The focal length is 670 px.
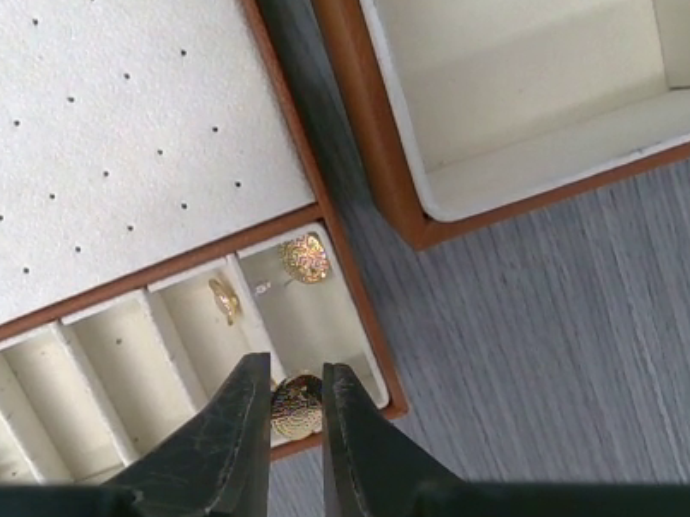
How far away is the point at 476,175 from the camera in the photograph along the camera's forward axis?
6.23 inches

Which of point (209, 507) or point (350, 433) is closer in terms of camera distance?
point (209, 507)

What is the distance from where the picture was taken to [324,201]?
0.544 feet

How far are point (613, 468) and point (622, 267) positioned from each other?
0.066 meters

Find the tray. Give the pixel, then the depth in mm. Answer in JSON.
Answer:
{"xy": [67, 76], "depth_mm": 156}

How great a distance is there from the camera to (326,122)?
185 millimetres

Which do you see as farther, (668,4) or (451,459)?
(451,459)

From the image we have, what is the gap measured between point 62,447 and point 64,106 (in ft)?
0.335

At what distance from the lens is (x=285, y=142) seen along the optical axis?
0.164 metres

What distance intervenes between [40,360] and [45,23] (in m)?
0.093

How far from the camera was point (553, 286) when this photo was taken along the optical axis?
201 mm

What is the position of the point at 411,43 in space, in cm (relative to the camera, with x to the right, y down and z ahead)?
(1.7, -5.5, 17.8)

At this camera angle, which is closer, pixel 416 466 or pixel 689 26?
pixel 416 466

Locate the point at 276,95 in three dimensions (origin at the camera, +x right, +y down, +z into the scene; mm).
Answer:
(-16, -39, 161)

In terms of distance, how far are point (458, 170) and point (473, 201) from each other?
44 mm

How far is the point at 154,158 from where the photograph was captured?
16.1cm

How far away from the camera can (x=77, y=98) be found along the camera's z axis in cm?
15.7

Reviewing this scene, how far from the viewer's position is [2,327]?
0.167 m

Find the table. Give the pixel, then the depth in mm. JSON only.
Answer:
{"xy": [613, 331], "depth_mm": 206}
